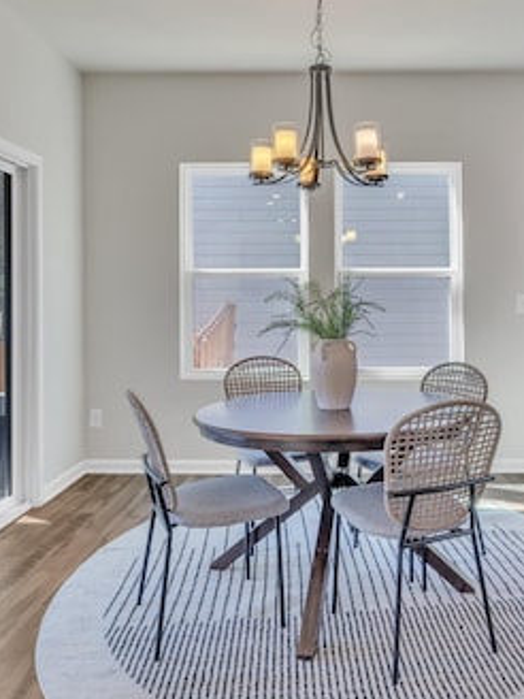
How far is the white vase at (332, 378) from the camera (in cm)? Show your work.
Endpoints: (333, 338), (336, 411)
True size: about 28.9 cm
Size in the image = sqrt((336 - 333)^2 + (411 - 338)^2) = 73 px
Focal length: about 640 px
Distance = focal length * true size / size in the image = 640 * 28.9 / 73 = 253.4 cm
